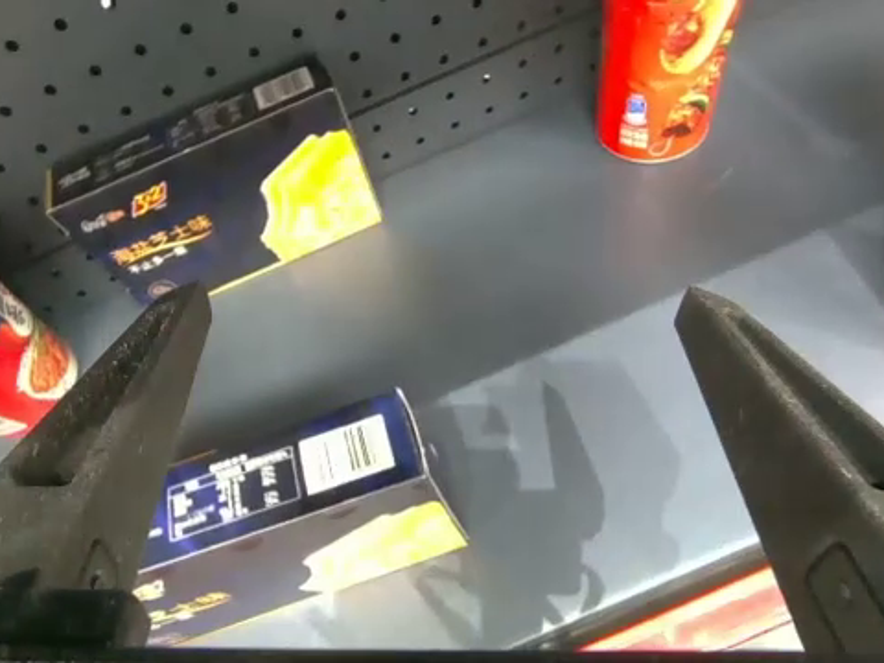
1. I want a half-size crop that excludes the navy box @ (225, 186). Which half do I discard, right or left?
Left.
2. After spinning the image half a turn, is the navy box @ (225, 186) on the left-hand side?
No.
